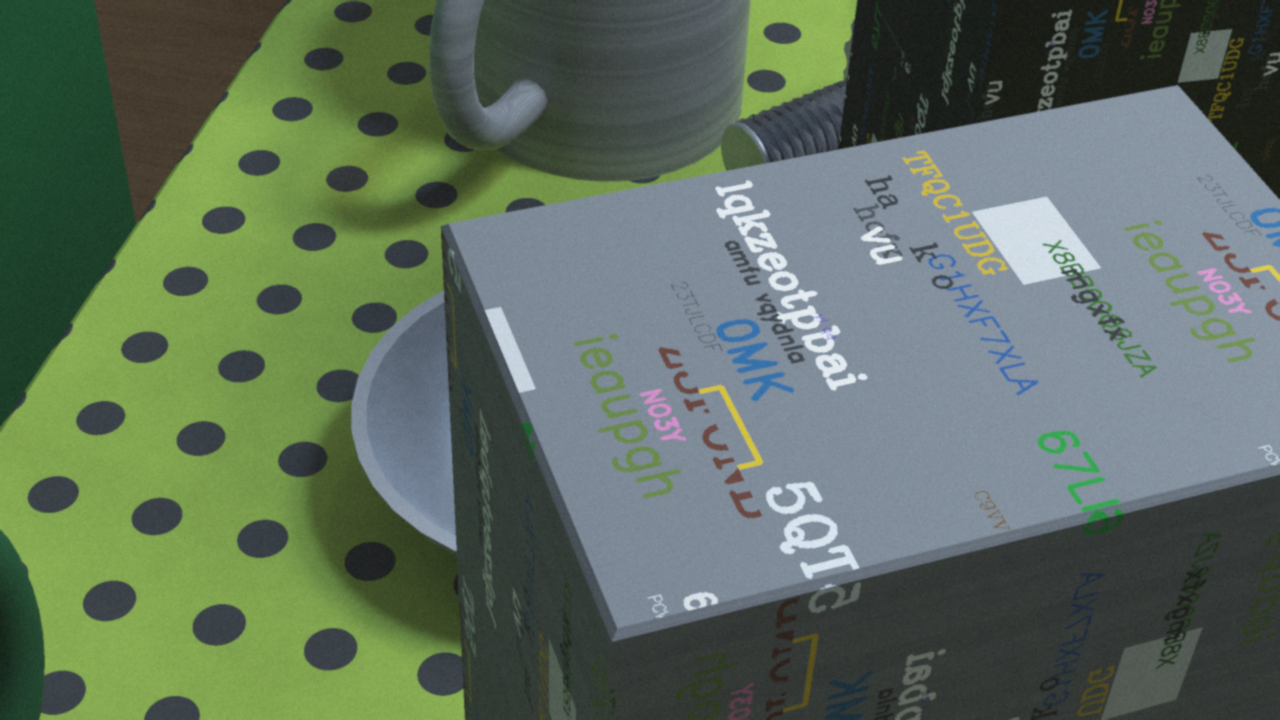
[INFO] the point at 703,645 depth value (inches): 7.6
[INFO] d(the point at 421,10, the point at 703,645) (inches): 14.8
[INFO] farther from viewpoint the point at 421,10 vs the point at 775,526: point at 421,10
